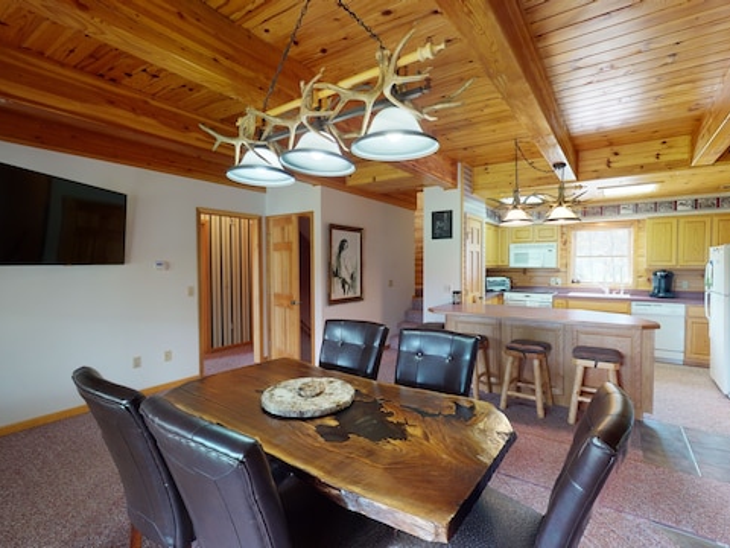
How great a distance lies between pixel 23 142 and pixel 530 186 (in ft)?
15.9

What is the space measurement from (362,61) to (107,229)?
2796 mm

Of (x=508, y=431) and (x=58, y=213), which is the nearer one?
(x=508, y=431)

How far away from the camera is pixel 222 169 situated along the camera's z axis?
4.43m

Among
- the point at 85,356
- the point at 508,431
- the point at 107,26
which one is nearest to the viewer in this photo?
the point at 508,431

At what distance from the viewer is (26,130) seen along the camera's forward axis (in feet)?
10.2

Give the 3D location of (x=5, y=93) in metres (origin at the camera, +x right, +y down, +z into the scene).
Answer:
(-2.22, -1.12, 2.42)

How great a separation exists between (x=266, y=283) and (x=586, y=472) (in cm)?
469

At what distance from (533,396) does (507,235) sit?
12.4 ft

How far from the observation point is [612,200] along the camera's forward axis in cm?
524

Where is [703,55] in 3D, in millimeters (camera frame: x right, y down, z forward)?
(1986, -1277, 1998)

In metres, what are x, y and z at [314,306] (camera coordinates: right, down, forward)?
(-0.63, 0.42, 4.75)

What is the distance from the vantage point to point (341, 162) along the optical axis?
1.71 meters

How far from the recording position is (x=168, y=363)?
4.09 m

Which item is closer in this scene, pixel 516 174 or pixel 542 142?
pixel 542 142

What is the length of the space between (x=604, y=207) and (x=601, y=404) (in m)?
5.48

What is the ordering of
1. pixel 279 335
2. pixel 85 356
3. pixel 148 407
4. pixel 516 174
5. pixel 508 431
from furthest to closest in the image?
pixel 279 335 > pixel 516 174 > pixel 85 356 > pixel 508 431 > pixel 148 407

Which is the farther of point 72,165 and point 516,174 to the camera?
point 516,174

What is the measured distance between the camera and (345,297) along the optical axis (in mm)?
5000

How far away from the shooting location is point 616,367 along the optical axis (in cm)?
266

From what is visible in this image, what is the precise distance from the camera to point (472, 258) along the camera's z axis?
4619 millimetres

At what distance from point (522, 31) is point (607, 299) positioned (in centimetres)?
442

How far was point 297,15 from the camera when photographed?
187 cm
